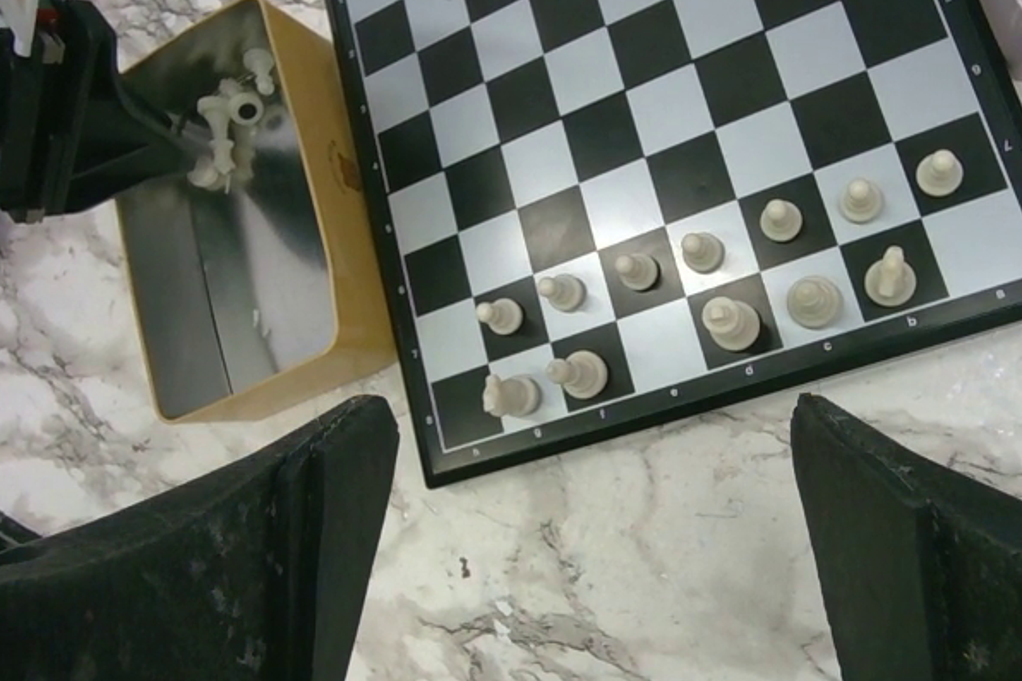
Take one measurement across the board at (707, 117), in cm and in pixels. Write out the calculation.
Real span ≈ 27.9 cm
Edge pixels: (369, 211), (991, 40)
Span in the image = √((991 − 369)² + (211 − 40)²) = 645 px
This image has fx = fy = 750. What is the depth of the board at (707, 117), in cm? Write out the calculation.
Depth = focal length × real span / span in the image = 750 × 27.9 / 645 = 32.4 cm
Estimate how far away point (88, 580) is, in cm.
6.3
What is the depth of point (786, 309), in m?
0.291
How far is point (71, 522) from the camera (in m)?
0.435
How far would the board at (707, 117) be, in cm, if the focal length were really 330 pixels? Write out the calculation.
Depth = focal length × real span / span in the image = 330 × 27.9 / 645 = 14.3 cm
